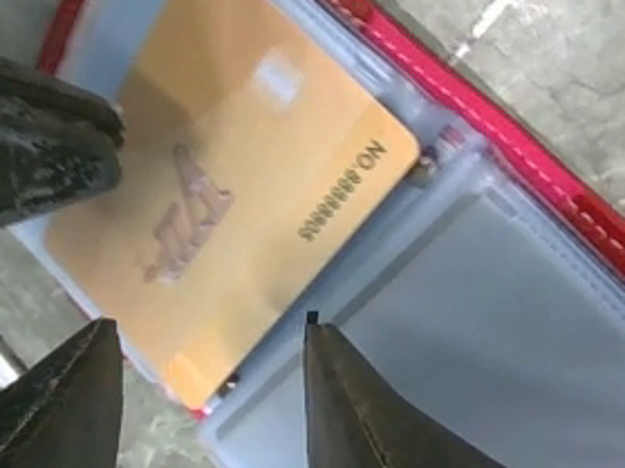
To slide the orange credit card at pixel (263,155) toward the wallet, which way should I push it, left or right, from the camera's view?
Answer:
right
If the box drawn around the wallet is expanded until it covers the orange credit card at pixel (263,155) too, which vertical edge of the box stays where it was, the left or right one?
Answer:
right
